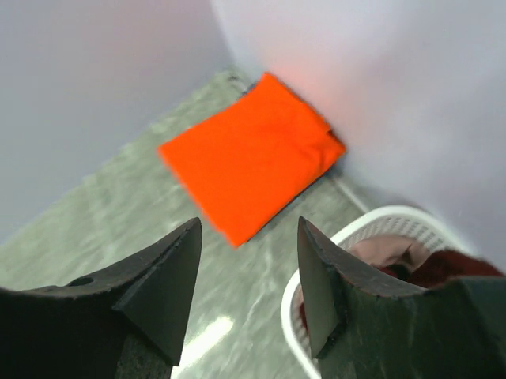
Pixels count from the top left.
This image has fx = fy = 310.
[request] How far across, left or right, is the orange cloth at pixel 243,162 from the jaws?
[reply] 0.02 m left
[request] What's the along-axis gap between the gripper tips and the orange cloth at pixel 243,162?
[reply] Around 0.26 m
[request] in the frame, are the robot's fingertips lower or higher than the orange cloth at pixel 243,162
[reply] Lower
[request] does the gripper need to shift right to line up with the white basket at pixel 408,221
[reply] Yes
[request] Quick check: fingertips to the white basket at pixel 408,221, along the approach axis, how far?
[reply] Around 0.15 m
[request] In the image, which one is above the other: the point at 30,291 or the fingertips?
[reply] The fingertips
